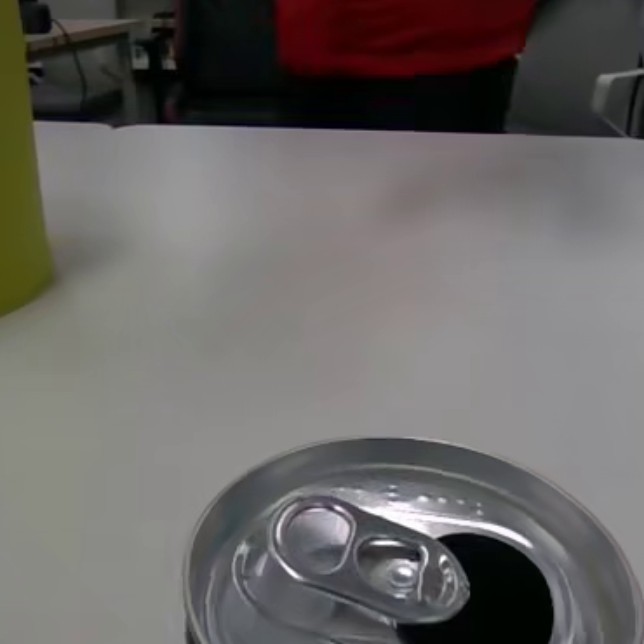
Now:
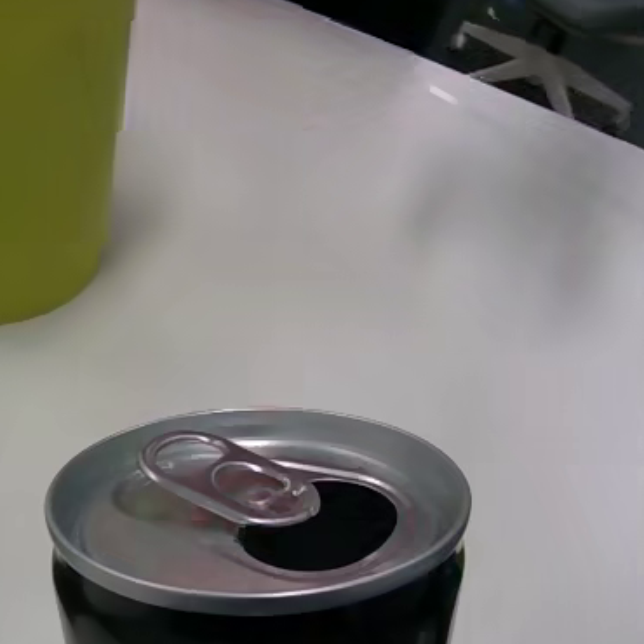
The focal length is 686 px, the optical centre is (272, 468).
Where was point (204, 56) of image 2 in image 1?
[159, 160]
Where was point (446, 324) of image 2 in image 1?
[454, 261]
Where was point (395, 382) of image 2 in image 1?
[406, 306]
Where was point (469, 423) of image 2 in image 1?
[511, 322]
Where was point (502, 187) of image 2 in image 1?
[482, 175]
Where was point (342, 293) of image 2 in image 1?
[324, 259]
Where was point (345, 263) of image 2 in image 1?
[324, 242]
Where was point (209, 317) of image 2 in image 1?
[173, 297]
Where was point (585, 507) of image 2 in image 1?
out of view
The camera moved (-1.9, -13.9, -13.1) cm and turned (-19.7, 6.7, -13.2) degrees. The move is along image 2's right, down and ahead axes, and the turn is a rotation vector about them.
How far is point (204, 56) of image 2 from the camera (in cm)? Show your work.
Match in image 1: (159, 160)
Lens distortion: small
Corrected for the turn = (159, 160) rotated by (19.7, -6.7, 13.2) degrees = (161, -240)
Shift in y = -240 - 56 = -296 px
Pixels from centre = -240 - 468 = -708 px
Depth = (focal length * move down - pixels from centre * move ahead) / shift = (686 * (-13.9) - (-708) * (-13.1)) / (-296) = (-9535.4 - 9274.8) / (-296) = -18810.2 / (-296) = 63.5 cm
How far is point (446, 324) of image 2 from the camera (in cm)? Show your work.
Match in image 1: (454, 261)
Lens distortion: small
Corrected for the turn = (454, 261) rotated by (19.7, -6.7, 13.2) degrees = (471, 24)
Shift in y = 24 - 324 = -300 px
Pixels from centre = 24 - 468 = -444 px
Depth = (focal length * move down - pixels from centre * move ahead) / shift = (686 * (-13.9) - (-444) * (-13.1)) / (-300) = (-9535.4 - 5816.4) / (-300) = -15351.8 / (-300) = 51.2 cm
